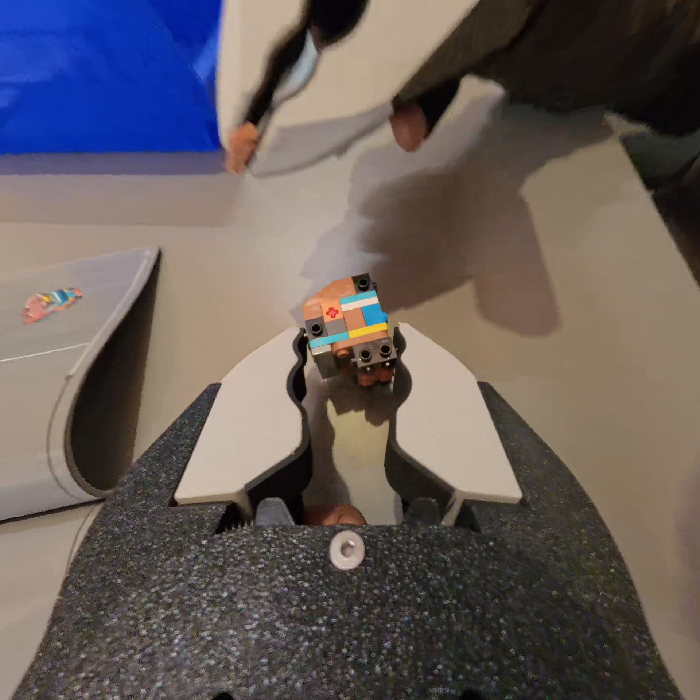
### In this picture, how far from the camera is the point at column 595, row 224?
198mm

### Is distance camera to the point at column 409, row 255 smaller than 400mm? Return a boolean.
True

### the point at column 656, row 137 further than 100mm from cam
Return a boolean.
True

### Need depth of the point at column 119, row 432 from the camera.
161mm

